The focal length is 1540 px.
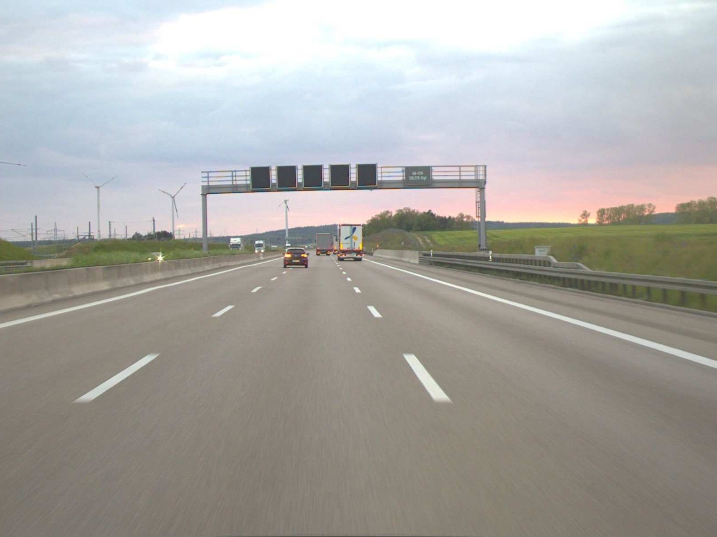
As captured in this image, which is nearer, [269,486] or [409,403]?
[269,486]

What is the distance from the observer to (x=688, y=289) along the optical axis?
40.3 m

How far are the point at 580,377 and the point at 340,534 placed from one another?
10124 mm

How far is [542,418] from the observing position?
1362 cm

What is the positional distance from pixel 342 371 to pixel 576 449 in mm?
7034

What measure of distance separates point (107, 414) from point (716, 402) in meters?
5.92

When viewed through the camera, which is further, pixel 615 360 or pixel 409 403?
pixel 615 360

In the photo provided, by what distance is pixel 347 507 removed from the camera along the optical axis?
8.89m

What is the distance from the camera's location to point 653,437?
12231 mm

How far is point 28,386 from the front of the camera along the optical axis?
1619cm

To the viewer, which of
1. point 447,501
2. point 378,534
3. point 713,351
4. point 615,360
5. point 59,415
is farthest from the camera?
point 713,351

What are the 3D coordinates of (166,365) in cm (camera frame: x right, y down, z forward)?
(-235, 119, 1884)

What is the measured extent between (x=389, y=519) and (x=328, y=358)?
38.2ft

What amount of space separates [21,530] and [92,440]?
3.71 m

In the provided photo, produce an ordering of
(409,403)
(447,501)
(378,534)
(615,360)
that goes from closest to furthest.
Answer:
(378,534), (447,501), (409,403), (615,360)

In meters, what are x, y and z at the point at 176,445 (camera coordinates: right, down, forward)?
(-1.37, 1.33, 11.53)

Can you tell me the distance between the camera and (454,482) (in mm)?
9816

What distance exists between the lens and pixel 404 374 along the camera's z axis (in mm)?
18004

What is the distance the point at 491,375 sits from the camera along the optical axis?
18.0 m

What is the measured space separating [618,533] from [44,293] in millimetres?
30710

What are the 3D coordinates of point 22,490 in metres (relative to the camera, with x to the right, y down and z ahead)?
(-2.07, 1.36, 9.42)

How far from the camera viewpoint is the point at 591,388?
16387 mm

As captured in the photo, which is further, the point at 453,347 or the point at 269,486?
the point at 453,347
